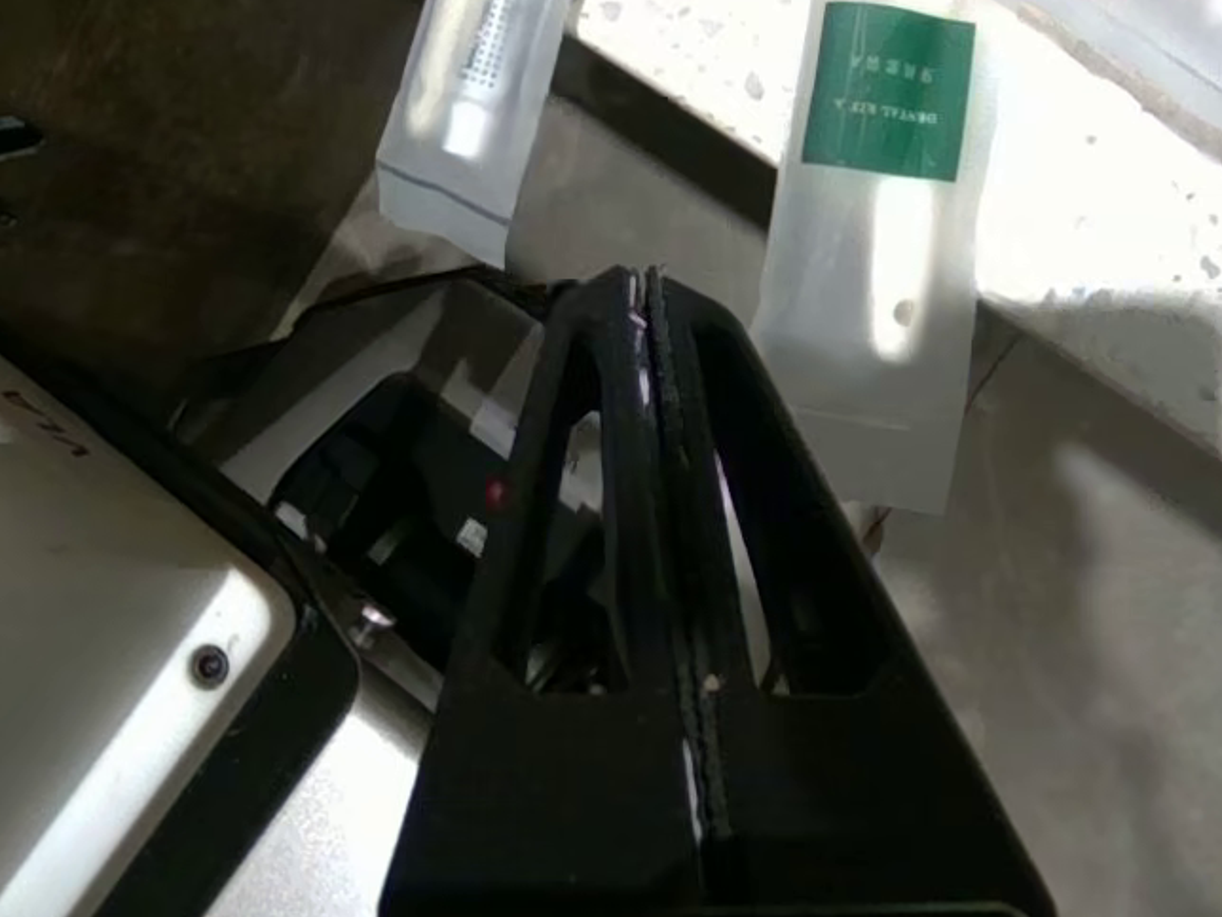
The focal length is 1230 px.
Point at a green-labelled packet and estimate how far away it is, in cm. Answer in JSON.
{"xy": [881, 152], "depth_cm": 21.7}
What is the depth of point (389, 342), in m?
0.939
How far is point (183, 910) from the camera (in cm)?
31.0
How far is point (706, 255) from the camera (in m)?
1.110
